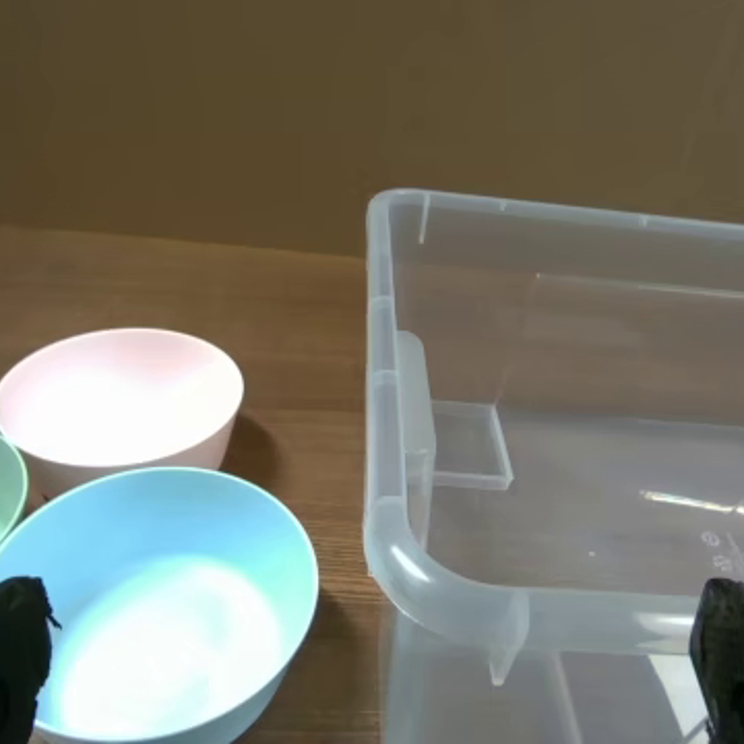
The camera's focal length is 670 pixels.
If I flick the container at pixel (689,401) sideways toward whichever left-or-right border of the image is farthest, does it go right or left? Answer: left
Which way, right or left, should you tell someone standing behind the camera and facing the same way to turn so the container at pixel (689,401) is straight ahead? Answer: right
